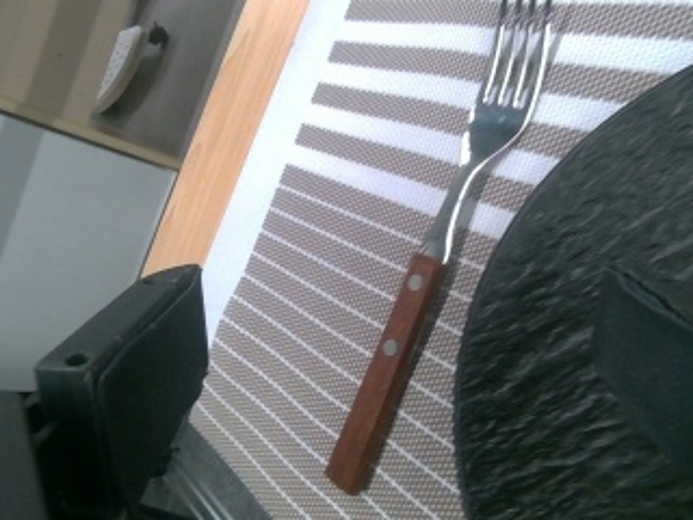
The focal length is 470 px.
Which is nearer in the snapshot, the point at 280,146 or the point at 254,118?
the point at 280,146

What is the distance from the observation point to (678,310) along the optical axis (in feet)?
0.237

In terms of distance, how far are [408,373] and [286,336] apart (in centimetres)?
6.9

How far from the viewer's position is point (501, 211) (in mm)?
174

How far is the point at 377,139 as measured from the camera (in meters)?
0.215

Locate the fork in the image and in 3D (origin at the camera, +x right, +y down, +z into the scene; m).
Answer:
(455, 222), at (0.043, -0.015, 0.184)

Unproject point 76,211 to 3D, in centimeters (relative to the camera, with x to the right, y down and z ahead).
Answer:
(-64.4, -11.7, 112.4)

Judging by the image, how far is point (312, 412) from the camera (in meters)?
0.210

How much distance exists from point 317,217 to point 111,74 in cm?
163.3

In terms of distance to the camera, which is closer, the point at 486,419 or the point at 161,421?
the point at 161,421

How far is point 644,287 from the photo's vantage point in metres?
0.082

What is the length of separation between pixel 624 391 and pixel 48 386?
0.093 m

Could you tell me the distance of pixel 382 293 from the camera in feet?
0.653

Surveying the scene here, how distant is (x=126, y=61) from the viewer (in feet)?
5.118

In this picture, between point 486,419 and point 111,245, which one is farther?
point 111,245

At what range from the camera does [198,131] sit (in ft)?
1.125

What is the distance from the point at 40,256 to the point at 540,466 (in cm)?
123.7

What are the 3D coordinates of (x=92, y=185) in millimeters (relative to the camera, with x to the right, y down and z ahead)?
(-611, -180, 1130)
